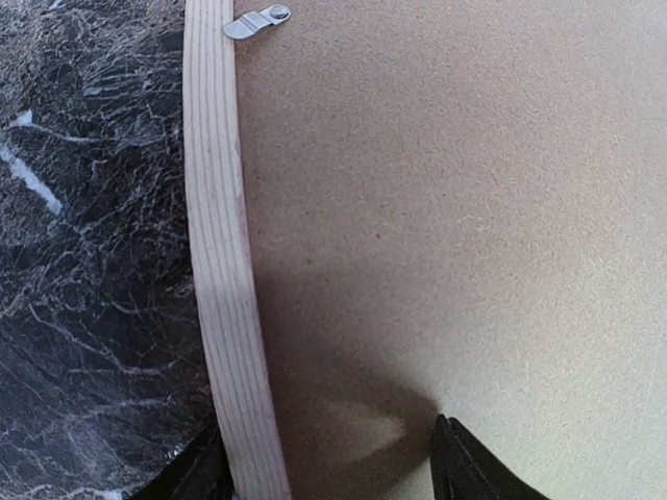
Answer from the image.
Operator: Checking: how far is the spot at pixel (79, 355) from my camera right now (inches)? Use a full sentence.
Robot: The spot at pixel (79, 355) has a depth from the camera of 3.7 in.
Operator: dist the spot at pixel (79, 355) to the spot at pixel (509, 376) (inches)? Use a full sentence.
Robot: The estimated distance from the spot at pixel (509, 376) to the spot at pixel (79, 355) is 5.3 in.
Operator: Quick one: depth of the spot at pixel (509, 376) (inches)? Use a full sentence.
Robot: Relative to the camera, the spot at pixel (509, 376) sits at a depth of 3.7 in.
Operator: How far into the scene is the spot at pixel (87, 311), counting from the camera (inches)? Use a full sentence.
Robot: Looking through the camera, the spot at pixel (87, 311) is about 3.7 in away.
